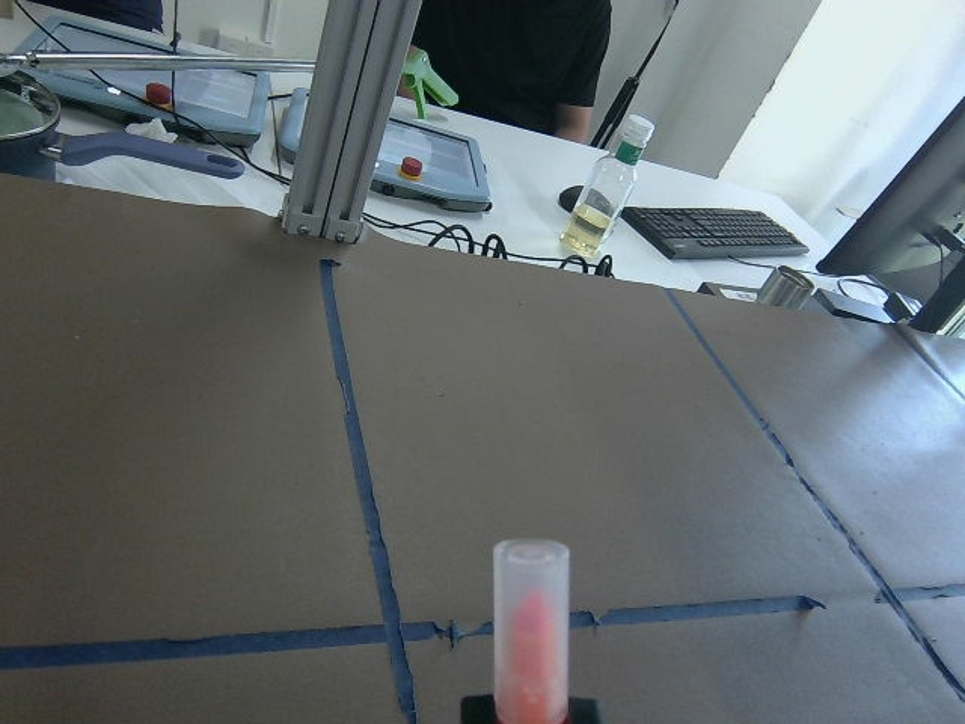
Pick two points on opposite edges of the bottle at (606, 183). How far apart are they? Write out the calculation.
Physical size ~ 6.0 cm
Endpoints: (589, 175), (627, 194)
Apparent size = sqrt((627 - 589)**2 + (194 - 175)**2) = 42 px
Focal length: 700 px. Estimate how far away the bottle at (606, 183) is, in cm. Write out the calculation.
Depth = focal length * physical size / apparent size = 700 * 6.0 / 42 = 100.0 cm
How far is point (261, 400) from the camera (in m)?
0.462
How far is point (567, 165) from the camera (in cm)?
131.7
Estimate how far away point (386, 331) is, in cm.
56.7
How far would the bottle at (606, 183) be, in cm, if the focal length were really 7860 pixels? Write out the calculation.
Depth = focal length * physical size / apparent size = 7860 * 6.0 / 42 = 1122.9 cm
